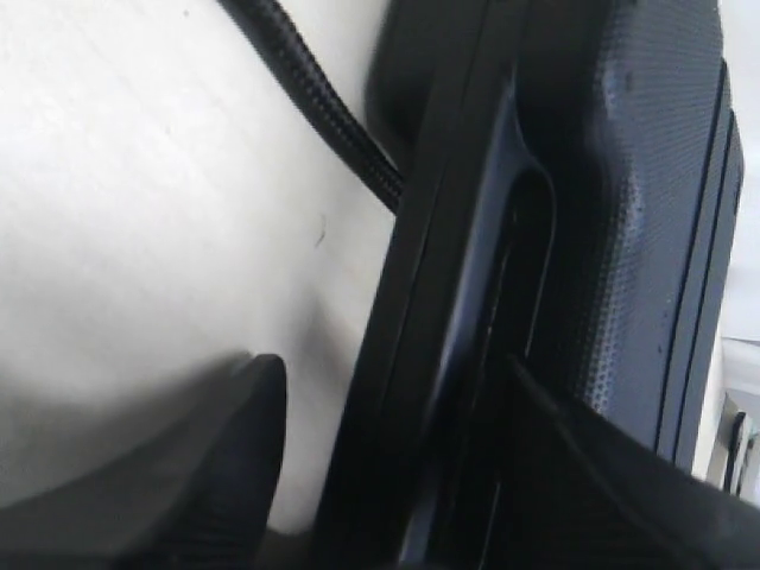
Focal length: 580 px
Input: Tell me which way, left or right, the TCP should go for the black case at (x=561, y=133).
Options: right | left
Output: right
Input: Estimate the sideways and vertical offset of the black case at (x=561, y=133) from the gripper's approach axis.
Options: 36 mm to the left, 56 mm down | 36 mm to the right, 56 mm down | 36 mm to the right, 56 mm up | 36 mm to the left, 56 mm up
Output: 36 mm to the right, 56 mm up
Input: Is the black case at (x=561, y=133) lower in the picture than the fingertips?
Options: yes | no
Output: no
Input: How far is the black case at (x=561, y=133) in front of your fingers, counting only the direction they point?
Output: 19 mm
